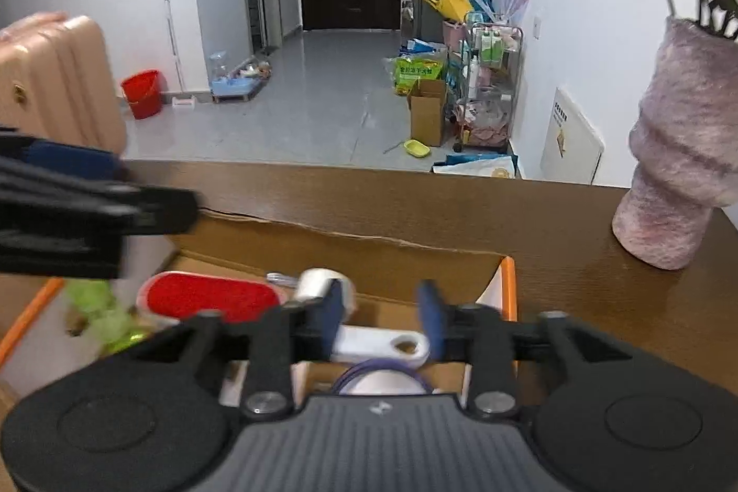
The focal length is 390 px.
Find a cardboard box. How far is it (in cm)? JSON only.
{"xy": [426, 98], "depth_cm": 192.8}
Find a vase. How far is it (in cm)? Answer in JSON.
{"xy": [694, 133], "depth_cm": 24.6}
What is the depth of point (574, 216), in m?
0.403
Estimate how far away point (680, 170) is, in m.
0.267
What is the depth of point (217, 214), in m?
0.306
